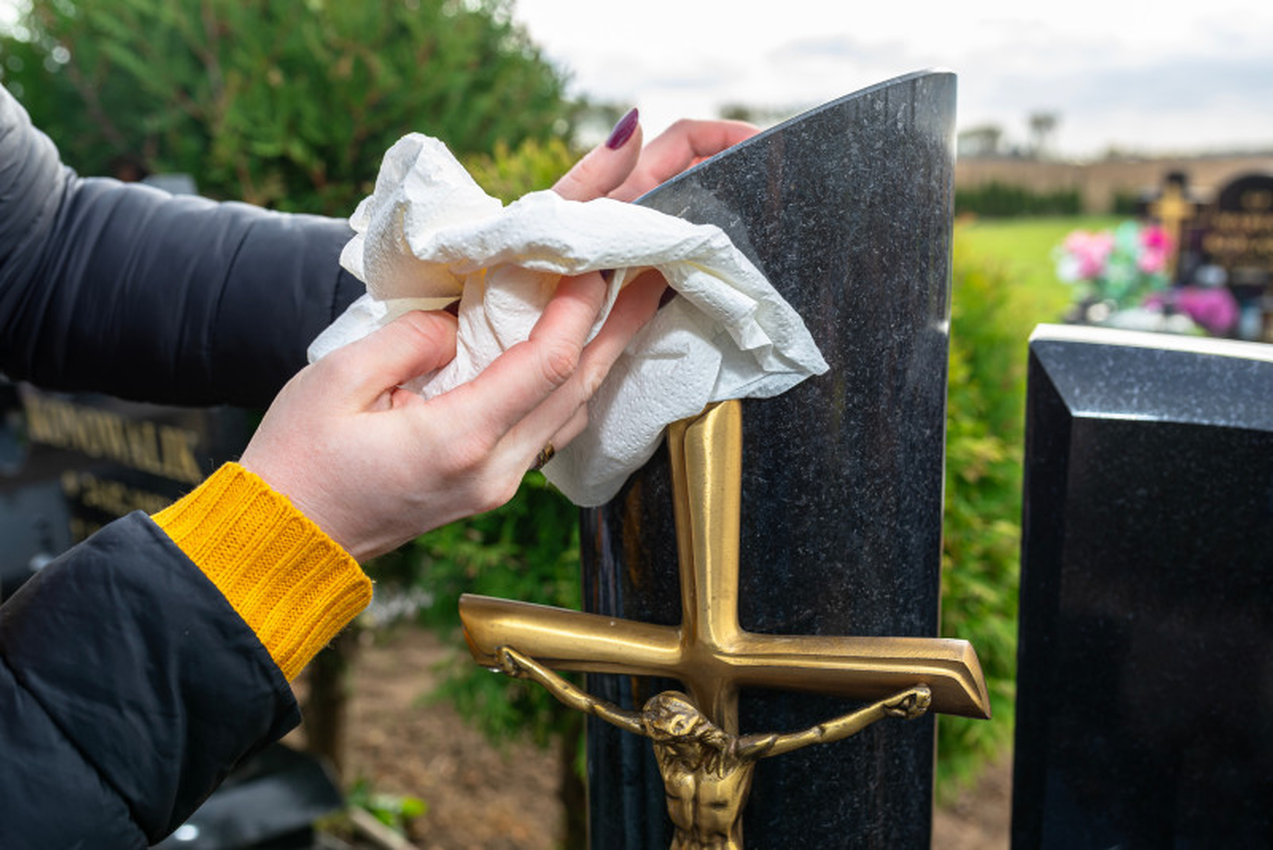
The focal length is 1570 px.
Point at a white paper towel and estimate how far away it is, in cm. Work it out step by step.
Location: (524, 272)
Edge pixels: (352, 225), (820, 373)
Apparent size = √((820 - 352)² + (373 - 225)²) = 491 px
Physical size ≈ 21.5 cm
Distance from the camera = focal length · physical size / apparent size = 1570 · 21.5 / 491 = 68.7 cm
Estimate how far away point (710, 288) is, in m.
0.675
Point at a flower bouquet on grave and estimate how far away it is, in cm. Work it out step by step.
Location: (1113, 268)
Edge pixels: (1065, 282), (1170, 247)
Apparent size = √((1170 - 1065)² + (282 - 247)²) = 111 px
Physical size ≈ 27.4 cm
Distance from the camera = focal length · physical size / apparent size = 1570 · 27.4 / 111 = 387.5 cm
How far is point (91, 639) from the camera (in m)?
0.664
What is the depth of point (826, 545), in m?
0.740
